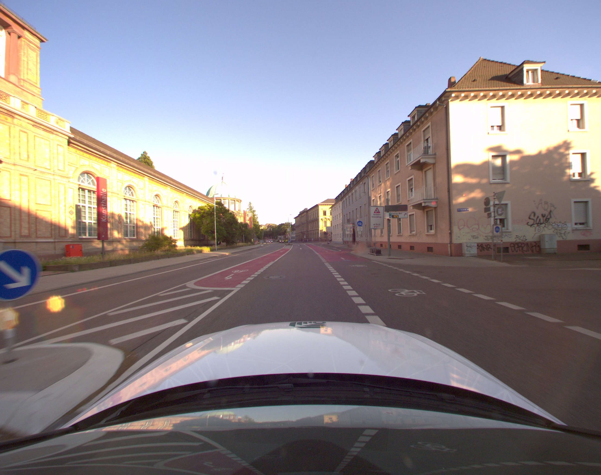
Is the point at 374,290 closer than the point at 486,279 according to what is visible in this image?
Yes

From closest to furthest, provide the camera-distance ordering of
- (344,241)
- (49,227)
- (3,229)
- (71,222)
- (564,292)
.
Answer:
(564,292)
(3,229)
(49,227)
(71,222)
(344,241)

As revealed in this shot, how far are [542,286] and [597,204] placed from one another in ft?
53.7

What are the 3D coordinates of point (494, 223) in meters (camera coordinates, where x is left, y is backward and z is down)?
(-13.14, -15.54, -0.89)

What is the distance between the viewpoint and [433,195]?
1813 centimetres

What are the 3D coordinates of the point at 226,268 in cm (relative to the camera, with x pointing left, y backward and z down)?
(432, -1243, 179)

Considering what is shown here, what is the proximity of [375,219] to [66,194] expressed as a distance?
24.2m

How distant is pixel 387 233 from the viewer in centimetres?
2781

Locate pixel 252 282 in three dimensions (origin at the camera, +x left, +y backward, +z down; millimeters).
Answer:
(1879, -8039, 1618)

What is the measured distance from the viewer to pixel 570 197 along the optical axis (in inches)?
616

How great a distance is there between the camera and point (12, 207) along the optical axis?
1367 cm

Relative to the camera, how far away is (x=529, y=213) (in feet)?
51.2

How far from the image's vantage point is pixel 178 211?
35.3m

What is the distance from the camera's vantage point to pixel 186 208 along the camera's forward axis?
37592 millimetres

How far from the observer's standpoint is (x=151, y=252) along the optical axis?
22.1 metres

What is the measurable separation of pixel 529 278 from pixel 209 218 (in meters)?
38.4

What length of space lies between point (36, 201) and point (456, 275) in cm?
2475

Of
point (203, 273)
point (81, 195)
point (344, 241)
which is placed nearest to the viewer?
point (203, 273)

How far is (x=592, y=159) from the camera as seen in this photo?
15.7 meters

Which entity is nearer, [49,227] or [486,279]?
[486,279]

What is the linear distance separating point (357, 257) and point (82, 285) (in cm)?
1554

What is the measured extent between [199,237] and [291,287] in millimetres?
40469

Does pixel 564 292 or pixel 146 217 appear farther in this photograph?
pixel 146 217
